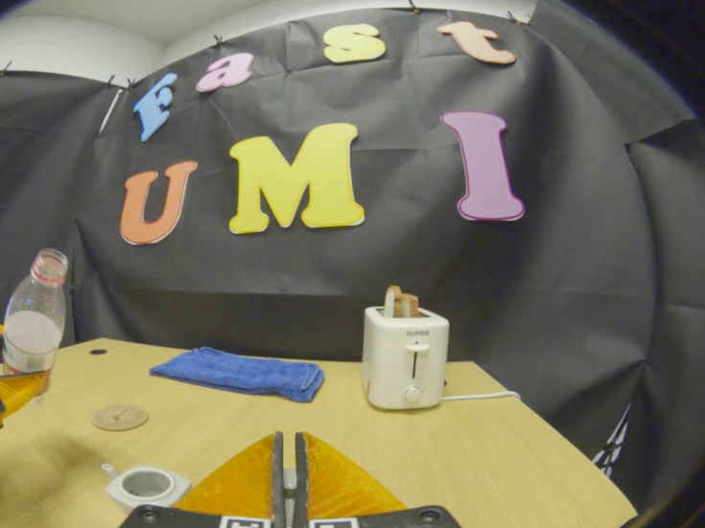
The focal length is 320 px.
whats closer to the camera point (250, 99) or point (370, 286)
point (370, 286)
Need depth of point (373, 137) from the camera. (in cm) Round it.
70cm
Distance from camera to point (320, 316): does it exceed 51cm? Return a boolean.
true
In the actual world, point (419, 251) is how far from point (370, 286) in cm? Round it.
14cm
